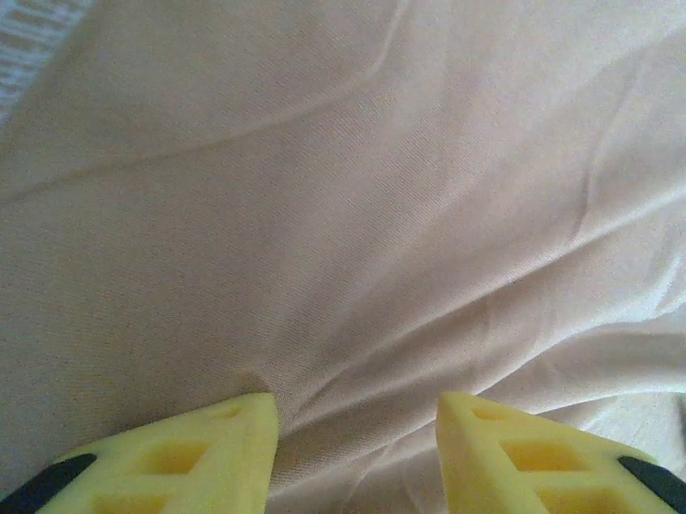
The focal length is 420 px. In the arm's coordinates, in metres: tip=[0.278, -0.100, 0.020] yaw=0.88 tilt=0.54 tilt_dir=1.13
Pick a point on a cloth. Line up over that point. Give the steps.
Cloth: at (356, 209)
Spot straight below the gripper: (333, 391)
Error right in the image ≈ 0.006 m
Error up in the image ≈ 0.044 m
Image right, in the arm's axes = (cos(yaw), sin(yaw)) = (cos(0.88), sin(0.88)) = (0.637, 0.771)
Image up, in the arm's axes = (-sin(yaw), cos(yaw)) = (-0.771, 0.637)
Move = error right * image right + error up * image up = 0.006 * (0.637, 0.771) + 0.044 * (-0.771, 0.637) = (-0.030, 0.033) m
Target = tip + move = (0.278, -0.100) + (-0.030, 0.033) = (0.248, -0.067) m
Distance to move = sqrt((-0.030)^2 + 0.033^2) = 0.045 m
Already lined up (within 0.02 m)? 0.045 >= 0.02, so no
